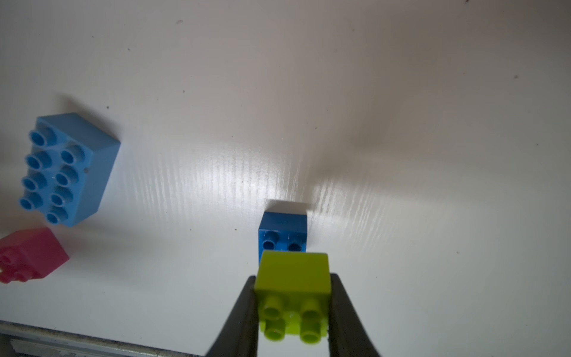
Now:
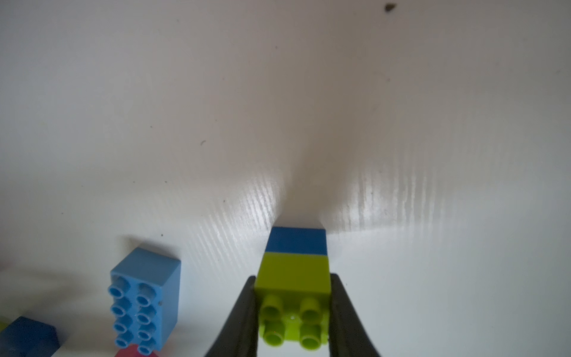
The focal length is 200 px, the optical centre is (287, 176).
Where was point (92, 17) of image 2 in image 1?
out of view
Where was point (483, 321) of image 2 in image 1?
[363, 272]
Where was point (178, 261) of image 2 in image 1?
[118, 141]
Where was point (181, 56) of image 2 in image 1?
out of view
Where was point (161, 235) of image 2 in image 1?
[107, 108]
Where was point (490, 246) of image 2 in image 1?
[381, 207]
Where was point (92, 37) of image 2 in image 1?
out of view
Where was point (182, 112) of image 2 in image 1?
out of view
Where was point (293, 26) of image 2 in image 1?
out of view
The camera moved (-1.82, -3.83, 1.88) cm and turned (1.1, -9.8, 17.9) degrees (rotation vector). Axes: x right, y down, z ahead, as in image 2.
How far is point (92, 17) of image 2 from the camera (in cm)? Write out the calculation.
Match in image 1: out of view, so can't triangulate
Depth by eye ~ 8.5 cm
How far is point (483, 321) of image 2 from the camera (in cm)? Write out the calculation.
Match in image 1: (363, 272)
Lens distortion: small, but non-square pixels can throw off triangulation
Depth by eye ~ 12.8 cm
